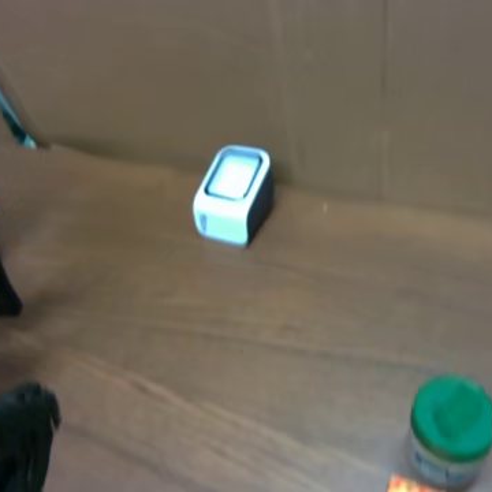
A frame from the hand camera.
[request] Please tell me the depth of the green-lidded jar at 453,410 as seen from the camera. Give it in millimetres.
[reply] It's about 357 millimeters away.
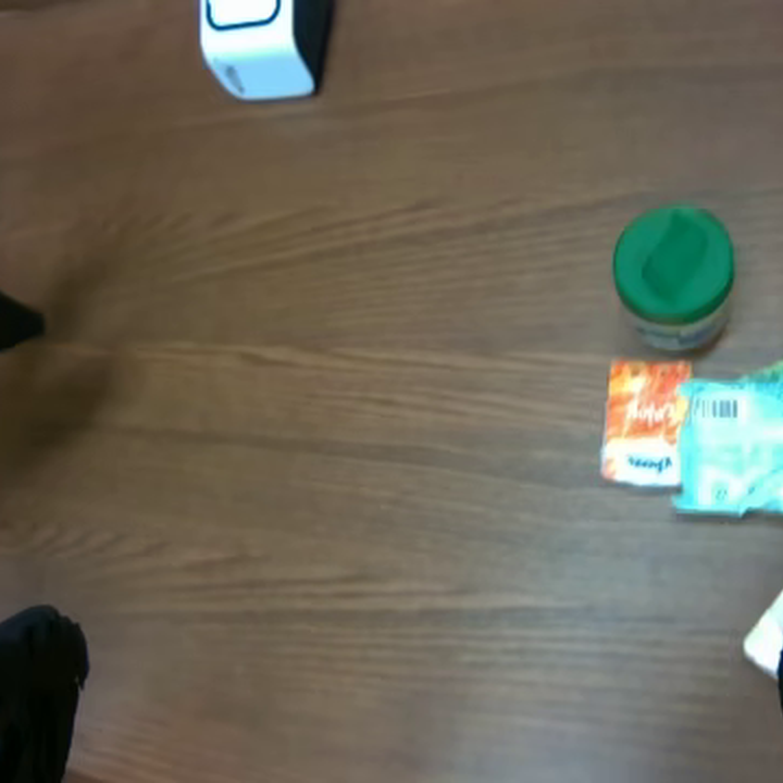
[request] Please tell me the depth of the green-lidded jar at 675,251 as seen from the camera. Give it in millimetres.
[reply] It's about 391 millimeters away.
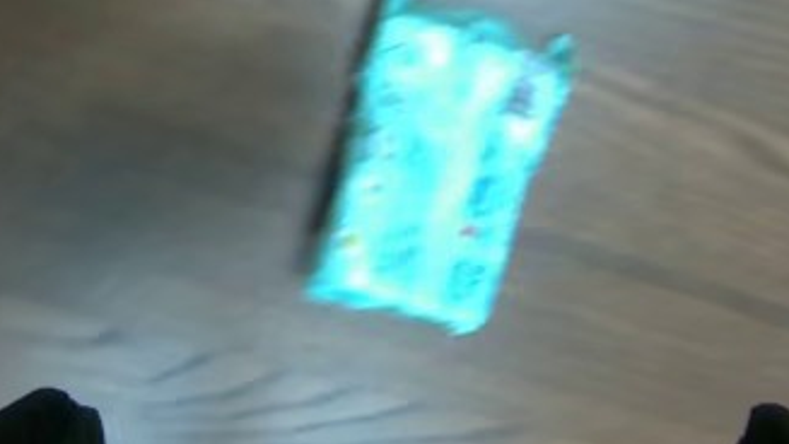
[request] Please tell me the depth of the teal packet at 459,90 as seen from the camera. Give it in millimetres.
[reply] It's about 290 millimeters away.
